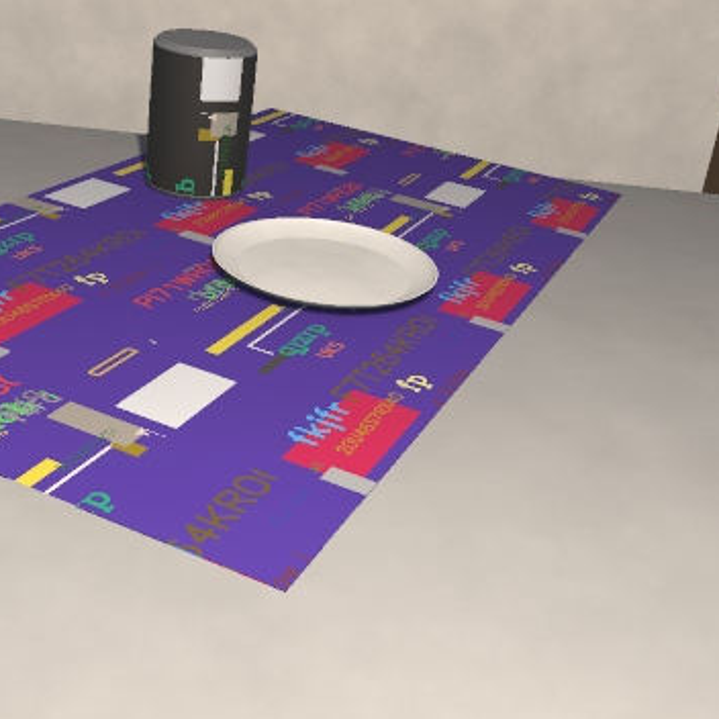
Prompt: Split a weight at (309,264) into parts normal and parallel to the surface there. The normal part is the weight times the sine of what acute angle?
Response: 90°.

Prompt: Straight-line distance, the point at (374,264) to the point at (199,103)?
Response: 171 millimetres.

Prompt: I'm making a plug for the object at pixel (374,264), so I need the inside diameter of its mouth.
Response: 141 millimetres.

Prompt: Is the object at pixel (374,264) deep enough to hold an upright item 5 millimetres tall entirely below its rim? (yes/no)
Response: Yes.

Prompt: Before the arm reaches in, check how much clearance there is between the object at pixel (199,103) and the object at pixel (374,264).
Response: 65 millimetres.

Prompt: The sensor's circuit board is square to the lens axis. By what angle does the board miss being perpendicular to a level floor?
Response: 27°.

